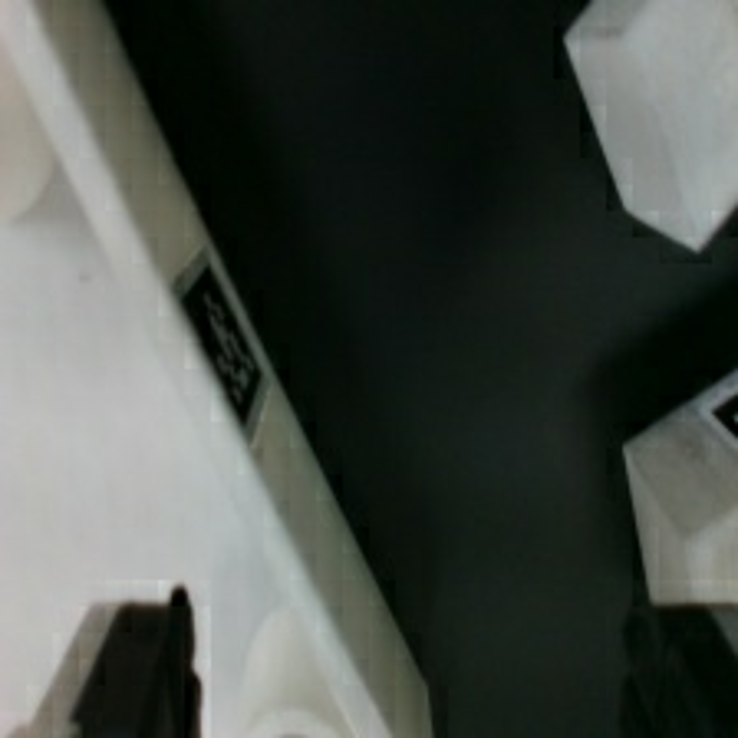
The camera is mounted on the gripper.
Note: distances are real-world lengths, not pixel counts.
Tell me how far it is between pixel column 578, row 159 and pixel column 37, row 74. 5 inches
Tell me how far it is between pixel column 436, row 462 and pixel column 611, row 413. 2 inches
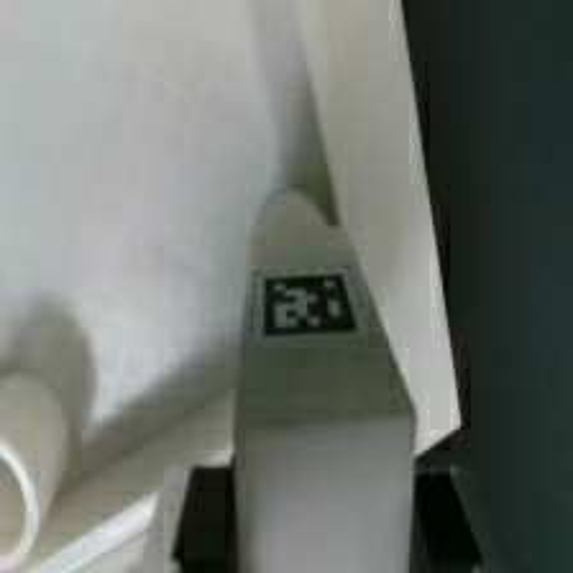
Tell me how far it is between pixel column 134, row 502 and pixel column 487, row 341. 6 inches
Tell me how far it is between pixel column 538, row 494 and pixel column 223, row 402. 6 inches
